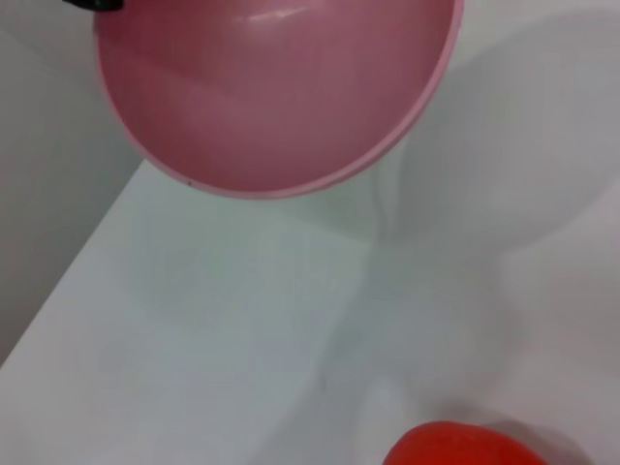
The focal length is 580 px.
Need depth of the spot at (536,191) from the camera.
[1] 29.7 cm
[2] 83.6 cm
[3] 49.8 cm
1
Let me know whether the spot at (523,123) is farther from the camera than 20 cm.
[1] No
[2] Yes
2
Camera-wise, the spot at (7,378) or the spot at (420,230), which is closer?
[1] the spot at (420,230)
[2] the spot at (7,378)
1
